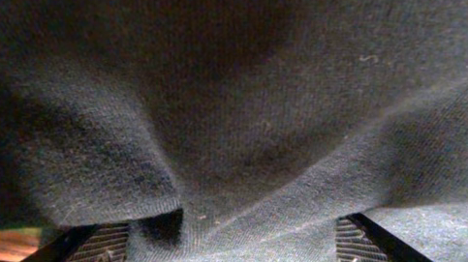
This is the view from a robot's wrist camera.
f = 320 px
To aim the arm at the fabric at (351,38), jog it 2 centimetres to the right and 6 centimetres up.
